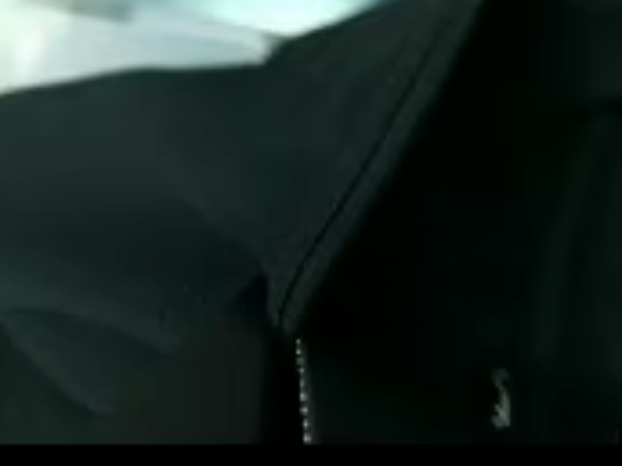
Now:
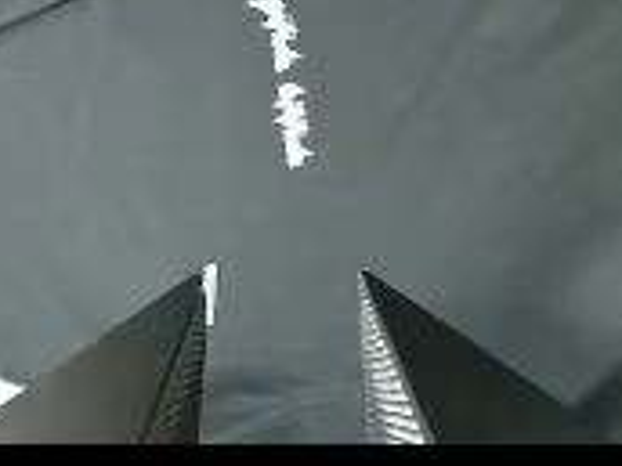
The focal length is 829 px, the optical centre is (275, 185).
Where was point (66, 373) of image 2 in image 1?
on the gripper
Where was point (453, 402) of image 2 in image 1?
on the gripper
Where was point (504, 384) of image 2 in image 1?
on the gripper
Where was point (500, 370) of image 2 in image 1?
on the gripper
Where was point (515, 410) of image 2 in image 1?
on the gripper
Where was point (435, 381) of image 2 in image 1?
on the gripper
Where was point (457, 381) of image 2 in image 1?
on the gripper
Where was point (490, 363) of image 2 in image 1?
on the gripper
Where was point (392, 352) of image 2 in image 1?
on the gripper
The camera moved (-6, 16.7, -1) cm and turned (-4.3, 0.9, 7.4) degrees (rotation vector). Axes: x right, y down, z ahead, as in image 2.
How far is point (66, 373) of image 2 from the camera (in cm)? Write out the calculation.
Match in image 1: it moves with the camera, so can't triangulate
Estimated depth ≈ 14.1 cm
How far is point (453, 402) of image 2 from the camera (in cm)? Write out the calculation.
Match in image 1: it moves with the camera, so can't triangulate
Estimated depth ≈ 13.2 cm
